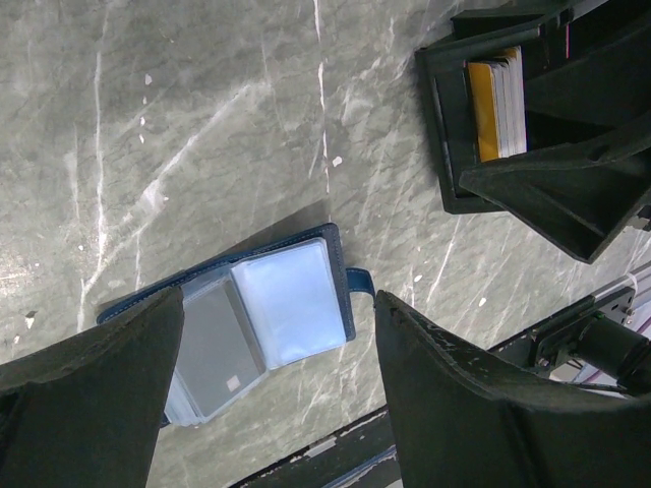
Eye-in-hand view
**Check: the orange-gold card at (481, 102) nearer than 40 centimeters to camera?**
yes

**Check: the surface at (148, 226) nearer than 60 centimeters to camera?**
yes

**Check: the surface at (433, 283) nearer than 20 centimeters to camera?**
no

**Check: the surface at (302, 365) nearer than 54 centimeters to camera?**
yes

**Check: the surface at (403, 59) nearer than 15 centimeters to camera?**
no

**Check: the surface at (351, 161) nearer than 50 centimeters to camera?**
yes

